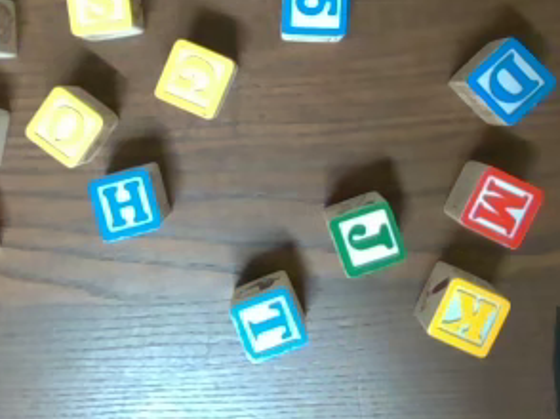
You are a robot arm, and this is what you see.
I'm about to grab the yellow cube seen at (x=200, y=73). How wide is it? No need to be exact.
33 millimetres
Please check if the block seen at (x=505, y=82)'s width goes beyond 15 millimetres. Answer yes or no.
yes
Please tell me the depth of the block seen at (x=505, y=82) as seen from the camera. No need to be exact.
282 millimetres
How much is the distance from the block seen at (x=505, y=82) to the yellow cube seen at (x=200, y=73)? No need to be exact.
140 millimetres
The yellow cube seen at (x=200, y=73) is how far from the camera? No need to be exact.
293 millimetres
